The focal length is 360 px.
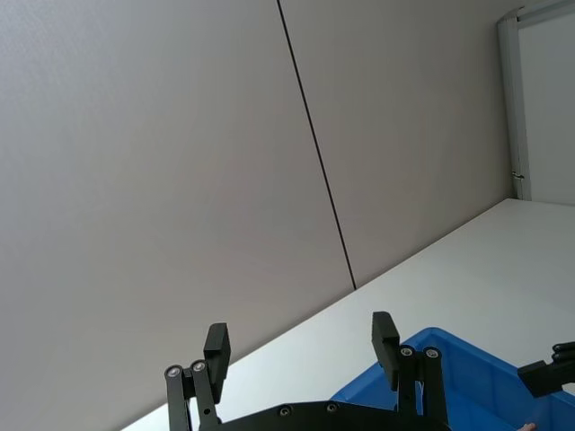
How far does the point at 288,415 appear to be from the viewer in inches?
4.85

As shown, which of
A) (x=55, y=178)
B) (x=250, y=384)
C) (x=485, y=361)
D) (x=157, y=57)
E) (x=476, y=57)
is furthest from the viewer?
(x=476, y=57)

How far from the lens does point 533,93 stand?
641 mm

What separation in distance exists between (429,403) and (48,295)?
17.14 inches

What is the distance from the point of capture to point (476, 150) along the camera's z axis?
27.50 inches

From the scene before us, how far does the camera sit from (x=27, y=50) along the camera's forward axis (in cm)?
36.9

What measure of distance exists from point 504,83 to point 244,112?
53.6 centimetres

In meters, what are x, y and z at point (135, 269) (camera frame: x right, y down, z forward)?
(-0.197, 0.076, 0.450)

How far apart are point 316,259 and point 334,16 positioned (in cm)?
36.9

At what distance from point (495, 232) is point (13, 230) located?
28.82 inches

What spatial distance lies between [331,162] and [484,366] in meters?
0.34

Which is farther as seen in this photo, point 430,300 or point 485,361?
point 430,300

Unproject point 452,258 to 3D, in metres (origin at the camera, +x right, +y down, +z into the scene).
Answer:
(0.282, 0.083, 0.609)

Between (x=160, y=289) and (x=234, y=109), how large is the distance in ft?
0.85

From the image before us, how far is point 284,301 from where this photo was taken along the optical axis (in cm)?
55.6

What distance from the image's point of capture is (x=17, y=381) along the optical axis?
41.0 centimetres

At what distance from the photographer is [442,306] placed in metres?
0.50

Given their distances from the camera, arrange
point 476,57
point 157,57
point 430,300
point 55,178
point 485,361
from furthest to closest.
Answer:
point 476,57 > point 430,300 > point 157,57 > point 55,178 > point 485,361

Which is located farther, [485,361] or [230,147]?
[230,147]

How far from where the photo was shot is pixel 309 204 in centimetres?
54.9

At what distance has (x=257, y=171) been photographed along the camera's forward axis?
0.50 meters

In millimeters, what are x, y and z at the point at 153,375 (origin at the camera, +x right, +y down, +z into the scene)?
(-186, 226, 480)

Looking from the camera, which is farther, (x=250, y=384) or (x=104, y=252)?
(x=250, y=384)
